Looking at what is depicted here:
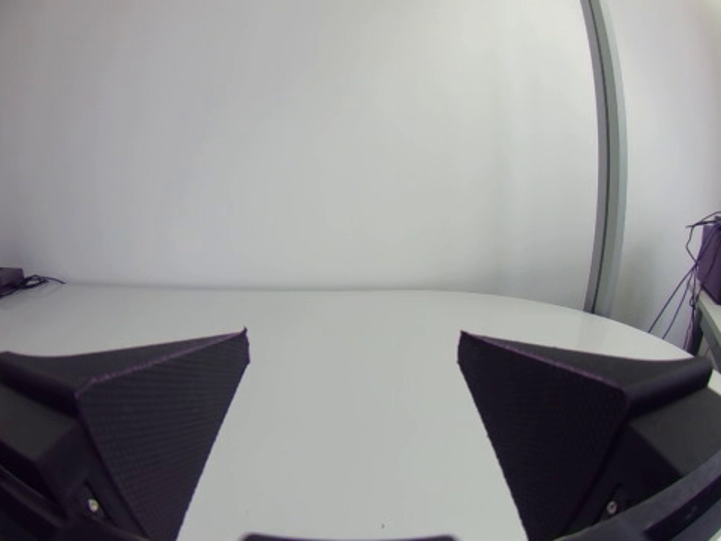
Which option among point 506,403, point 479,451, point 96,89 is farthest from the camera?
point 96,89

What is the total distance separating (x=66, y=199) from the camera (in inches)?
27.91

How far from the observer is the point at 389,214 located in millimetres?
772

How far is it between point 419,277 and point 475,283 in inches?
5.76

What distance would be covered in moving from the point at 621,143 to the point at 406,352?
574 millimetres

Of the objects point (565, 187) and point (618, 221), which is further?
point (565, 187)

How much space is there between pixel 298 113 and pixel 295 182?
159mm

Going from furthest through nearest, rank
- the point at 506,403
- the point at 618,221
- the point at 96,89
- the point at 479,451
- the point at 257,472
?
1. the point at 96,89
2. the point at 618,221
3. the point at 479,451
4. the point at 257,472
5. the point at 506,403

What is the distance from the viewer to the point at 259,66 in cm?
66.1

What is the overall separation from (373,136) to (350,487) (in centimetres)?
67.7

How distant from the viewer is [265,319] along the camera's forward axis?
621 mm

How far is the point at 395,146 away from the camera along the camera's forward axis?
73.2cm

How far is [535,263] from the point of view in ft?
2.685

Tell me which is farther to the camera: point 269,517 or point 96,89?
point 96,89

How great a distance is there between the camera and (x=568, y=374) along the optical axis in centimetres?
5.7

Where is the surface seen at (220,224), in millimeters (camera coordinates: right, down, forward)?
(-333, -106, 759)

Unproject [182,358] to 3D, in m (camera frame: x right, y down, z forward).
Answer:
(-0.041, 0.021, 0.069)

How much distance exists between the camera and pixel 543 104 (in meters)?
0.711

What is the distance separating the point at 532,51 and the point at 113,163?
1138mm

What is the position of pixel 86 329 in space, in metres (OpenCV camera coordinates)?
(-0.534, 0.124, 0.504)

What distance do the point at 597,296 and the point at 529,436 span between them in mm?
709

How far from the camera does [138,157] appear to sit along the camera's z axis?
2.292ft

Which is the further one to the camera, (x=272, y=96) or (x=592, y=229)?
(x=592, y=229)
